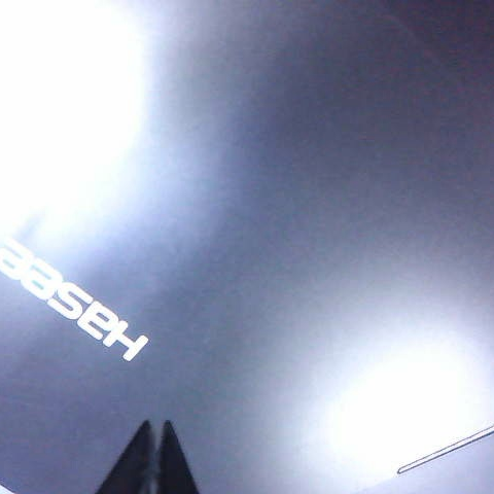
<question>left/right distance from the fingertips to the Hasee lettering seen at [70, 301]</question>
<answer>It comes to 2.9 centimetres left.</answer>
<question>How far does the TCP still need to travel forward to reach the level of the Hasee lettering seen at [70, 301]?</question>
<answer>About 4.3 centimetres.</answer>
